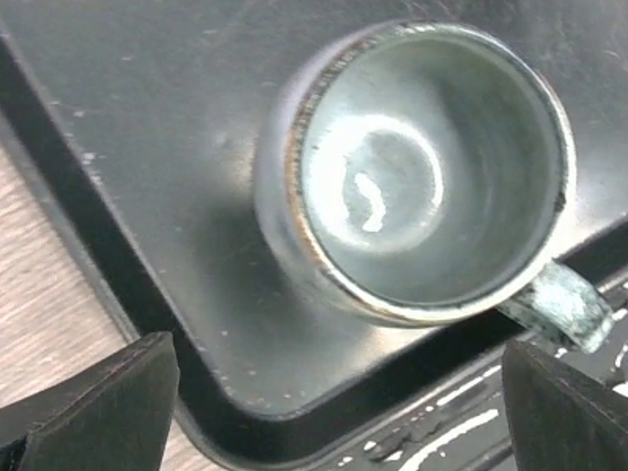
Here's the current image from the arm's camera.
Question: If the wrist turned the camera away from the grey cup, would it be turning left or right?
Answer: left

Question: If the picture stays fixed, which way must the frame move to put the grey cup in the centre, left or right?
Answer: right

